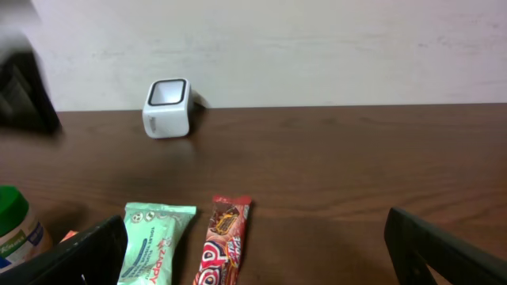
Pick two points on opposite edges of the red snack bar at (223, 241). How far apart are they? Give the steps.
Real size: about 4.1 cm
Endpoints: (206, 237), (244, 246)
Apparent size = sqrt((244 - 206)^2 + (246 - 237)^2) = 39 px
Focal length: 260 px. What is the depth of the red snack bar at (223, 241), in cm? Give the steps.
Depth = focal length * real size / apparent size = 260 * 4.1 / 39 = 27.3 cm
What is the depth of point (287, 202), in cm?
33.2
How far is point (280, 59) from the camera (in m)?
0.536
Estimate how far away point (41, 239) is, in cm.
27.6
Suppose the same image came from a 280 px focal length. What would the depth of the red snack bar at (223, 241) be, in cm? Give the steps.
Depth = focal length * real size / apparent size = 280 * 4.1 / 39 = 29.4 cm
